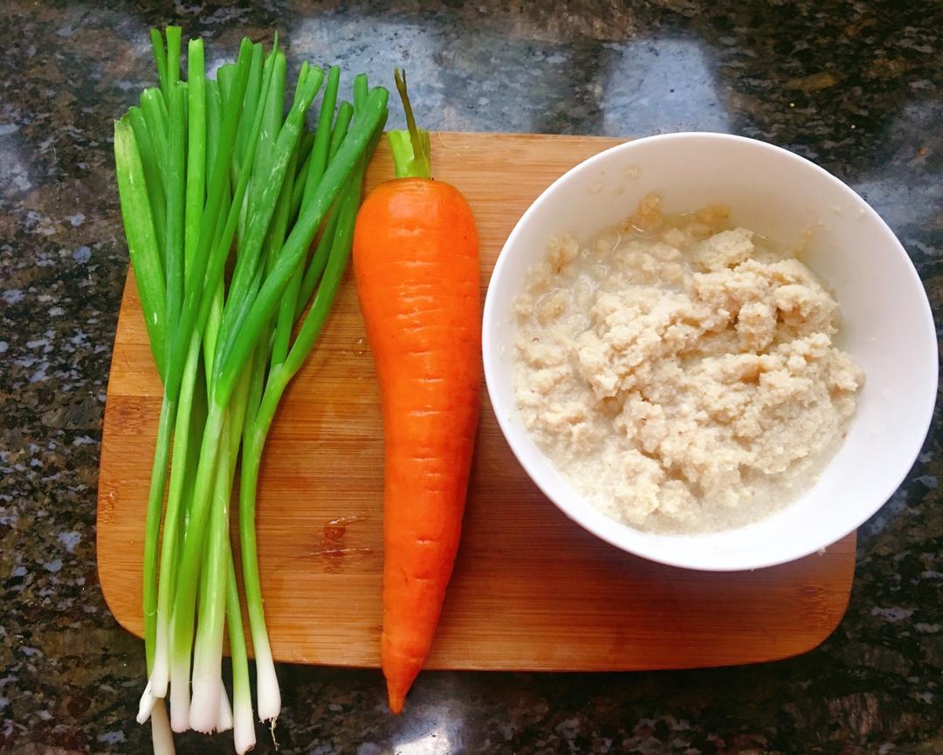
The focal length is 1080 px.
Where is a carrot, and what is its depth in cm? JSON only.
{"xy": [419, 387], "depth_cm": 41.1}
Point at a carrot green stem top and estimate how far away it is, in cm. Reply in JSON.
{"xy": [409, 140], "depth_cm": 43.2}
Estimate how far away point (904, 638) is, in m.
0.448
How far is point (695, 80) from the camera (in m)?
0.478
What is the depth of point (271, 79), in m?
0.432
